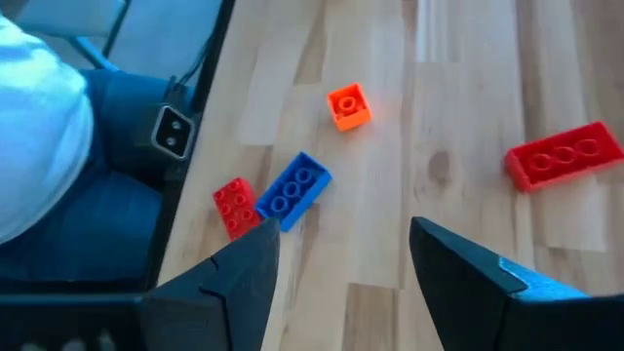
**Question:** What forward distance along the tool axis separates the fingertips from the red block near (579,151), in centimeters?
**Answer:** 11.6 cm

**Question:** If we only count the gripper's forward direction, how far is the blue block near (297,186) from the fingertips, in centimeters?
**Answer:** 15.2 cm

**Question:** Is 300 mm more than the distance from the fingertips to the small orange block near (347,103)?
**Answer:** yes

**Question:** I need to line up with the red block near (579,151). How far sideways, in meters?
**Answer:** right by 0.172 m

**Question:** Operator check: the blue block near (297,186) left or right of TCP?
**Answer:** left

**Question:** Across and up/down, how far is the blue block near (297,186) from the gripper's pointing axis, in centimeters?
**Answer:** left by 2.9 cm, then down by 4.7 cm

